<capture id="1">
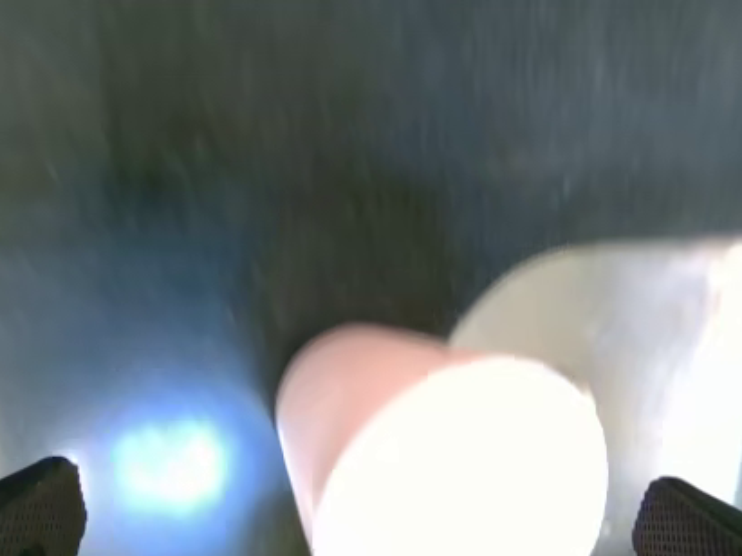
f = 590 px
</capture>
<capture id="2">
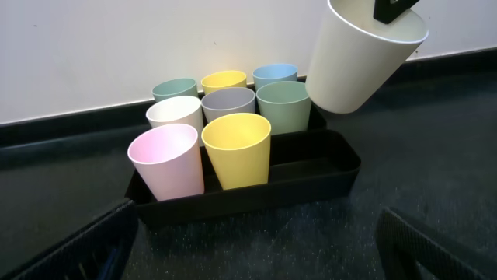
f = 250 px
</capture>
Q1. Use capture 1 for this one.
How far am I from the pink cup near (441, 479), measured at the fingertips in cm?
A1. 3.7 centimetres.

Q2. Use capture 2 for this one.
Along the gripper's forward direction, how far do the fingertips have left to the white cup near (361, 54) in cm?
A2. 12.4 centimetres.

